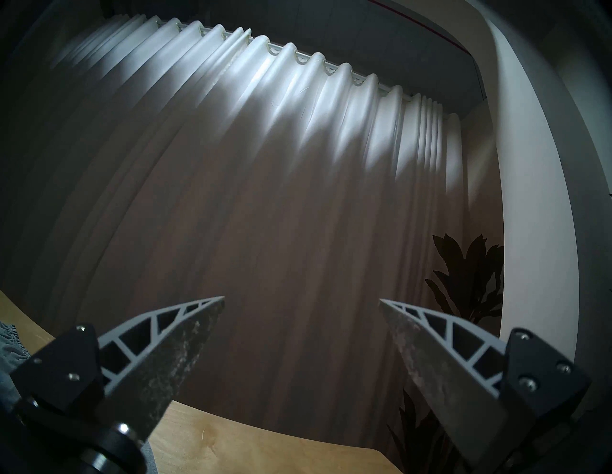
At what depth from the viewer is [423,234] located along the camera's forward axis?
1.290m

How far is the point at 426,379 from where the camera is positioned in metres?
0.072

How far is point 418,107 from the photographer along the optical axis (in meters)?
1.638

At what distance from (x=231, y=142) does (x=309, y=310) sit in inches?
39.51

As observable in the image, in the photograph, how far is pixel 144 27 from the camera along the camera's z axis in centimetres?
147.1

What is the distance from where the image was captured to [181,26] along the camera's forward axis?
5.218 ft

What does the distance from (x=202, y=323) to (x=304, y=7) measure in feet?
8.600

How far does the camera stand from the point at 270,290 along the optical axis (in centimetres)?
107.8

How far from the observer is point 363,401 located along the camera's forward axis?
37.92 inches

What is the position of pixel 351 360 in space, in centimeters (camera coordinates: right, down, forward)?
(22.3, 56.7, 102.5)

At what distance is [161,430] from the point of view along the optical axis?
266 millimetres

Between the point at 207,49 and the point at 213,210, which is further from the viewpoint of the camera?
the point at 207,49

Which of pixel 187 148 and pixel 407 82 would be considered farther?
pixel 407 82

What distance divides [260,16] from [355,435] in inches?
125.34

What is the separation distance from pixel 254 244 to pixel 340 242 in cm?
43.6

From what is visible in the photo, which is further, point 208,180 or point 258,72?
point 258,72

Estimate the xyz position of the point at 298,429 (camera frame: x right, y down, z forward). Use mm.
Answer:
(-16, 837, 907)

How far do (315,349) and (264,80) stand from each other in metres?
1.634

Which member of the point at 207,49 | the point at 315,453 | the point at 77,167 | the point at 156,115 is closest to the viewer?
the point at 315,453

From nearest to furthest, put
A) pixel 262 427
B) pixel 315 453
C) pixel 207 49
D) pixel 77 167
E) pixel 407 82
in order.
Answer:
pixel 315 453, pixel 262 427, pixel 77 167, pixel 207 49, pixel 407 82

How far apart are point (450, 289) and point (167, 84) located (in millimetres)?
1976

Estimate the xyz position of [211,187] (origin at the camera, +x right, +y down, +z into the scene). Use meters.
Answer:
(-0.465, -0.250, 1.172)

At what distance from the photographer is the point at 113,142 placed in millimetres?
1111
